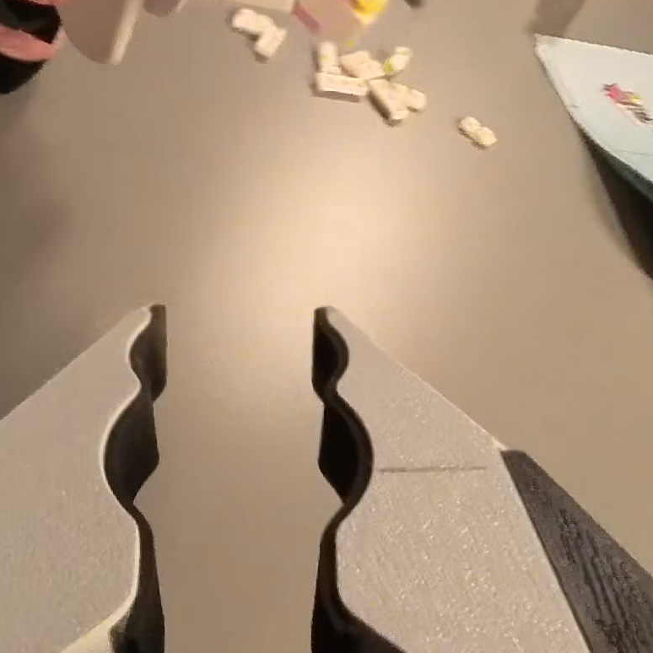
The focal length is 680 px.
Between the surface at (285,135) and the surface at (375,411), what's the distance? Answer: 231 millimeters
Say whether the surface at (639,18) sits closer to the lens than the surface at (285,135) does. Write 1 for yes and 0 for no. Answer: 0
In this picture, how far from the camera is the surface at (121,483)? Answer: 94 millimeters
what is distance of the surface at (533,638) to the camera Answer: 70 millimeters
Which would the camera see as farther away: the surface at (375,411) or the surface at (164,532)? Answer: The surface at (164,532)
